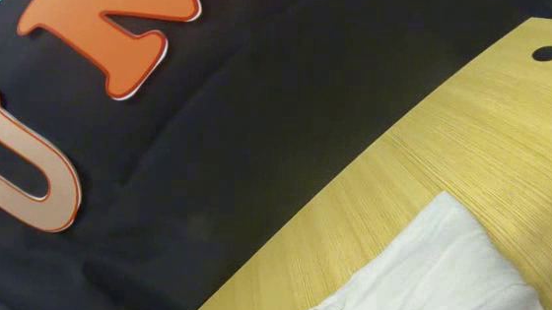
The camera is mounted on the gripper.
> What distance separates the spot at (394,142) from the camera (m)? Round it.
0.49m
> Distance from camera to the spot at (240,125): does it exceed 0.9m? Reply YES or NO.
NO
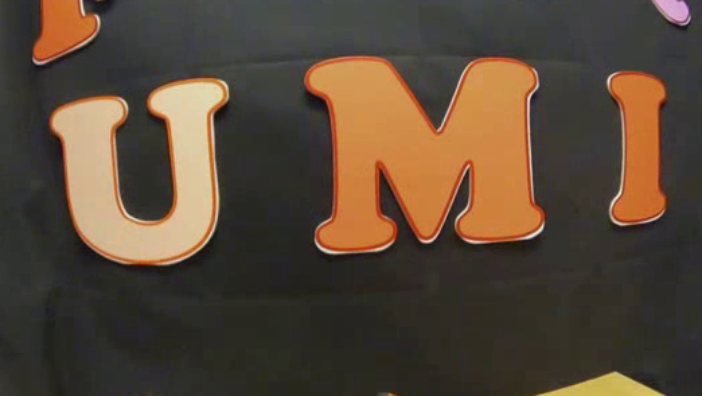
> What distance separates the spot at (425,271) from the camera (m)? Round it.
0.64m
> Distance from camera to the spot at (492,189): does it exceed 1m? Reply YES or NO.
NO
